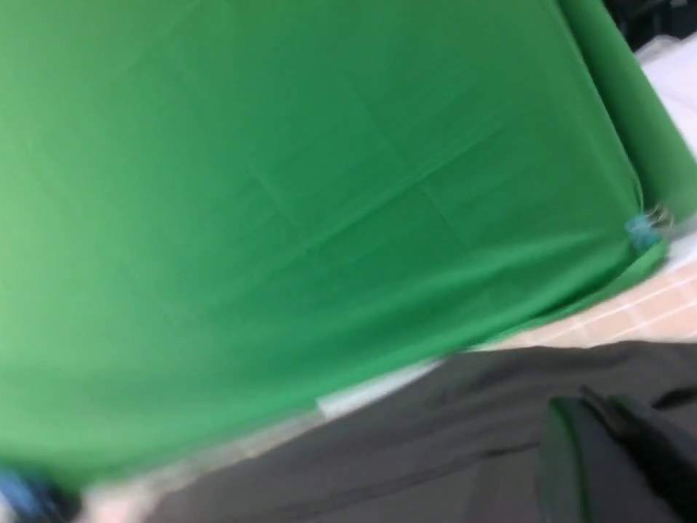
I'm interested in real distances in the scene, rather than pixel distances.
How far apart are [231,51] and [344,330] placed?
0.31m

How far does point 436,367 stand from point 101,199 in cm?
37.5

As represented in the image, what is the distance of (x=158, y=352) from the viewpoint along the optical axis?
0.73 meters

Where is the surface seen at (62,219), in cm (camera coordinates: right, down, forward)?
(-28.3, -4.1, 65.7)

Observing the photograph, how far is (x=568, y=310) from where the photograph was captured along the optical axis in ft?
2.19

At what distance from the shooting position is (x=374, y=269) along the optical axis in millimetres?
679

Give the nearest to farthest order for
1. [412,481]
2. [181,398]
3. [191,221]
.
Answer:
1. [412,481]
2. [191,221]
3. [181,398]

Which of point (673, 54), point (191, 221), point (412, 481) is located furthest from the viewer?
point (673, 54)

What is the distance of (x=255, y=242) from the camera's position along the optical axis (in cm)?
66.7

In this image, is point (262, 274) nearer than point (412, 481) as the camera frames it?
No

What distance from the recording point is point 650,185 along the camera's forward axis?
64.6cm

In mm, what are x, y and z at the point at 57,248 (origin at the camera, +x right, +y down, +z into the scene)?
(-295, -14, 673)

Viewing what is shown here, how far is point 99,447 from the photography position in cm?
80.2

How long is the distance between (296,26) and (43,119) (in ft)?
0.81

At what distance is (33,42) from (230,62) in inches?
6.60

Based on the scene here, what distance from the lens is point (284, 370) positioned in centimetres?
74.2

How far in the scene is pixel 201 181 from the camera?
0.64 metres

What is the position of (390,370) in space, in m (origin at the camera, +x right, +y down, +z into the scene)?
(0.047, 0.120, 0.726)

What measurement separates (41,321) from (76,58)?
295mm

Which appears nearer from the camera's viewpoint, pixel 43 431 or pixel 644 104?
pixel 644 104

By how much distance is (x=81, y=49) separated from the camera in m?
0.57

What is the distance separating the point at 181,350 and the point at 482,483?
0.37 meters

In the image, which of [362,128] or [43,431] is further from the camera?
[43,431]
